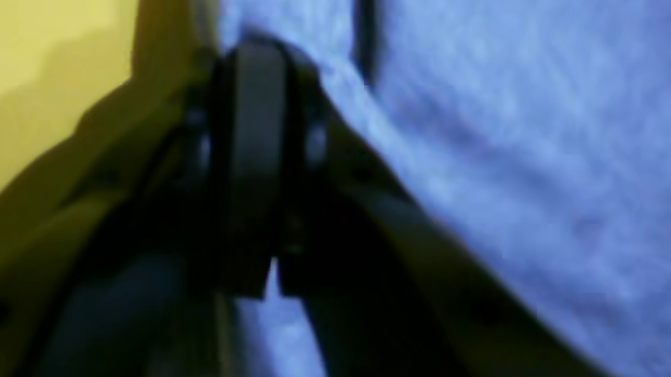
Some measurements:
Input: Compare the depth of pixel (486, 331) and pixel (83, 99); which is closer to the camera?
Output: pixel (486, 331)
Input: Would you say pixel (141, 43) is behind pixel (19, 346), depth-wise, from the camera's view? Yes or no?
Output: yes
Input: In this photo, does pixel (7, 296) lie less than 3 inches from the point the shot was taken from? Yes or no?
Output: yes
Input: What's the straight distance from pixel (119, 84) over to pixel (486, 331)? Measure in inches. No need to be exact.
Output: 3 inches
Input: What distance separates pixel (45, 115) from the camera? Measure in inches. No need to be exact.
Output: 4 inches
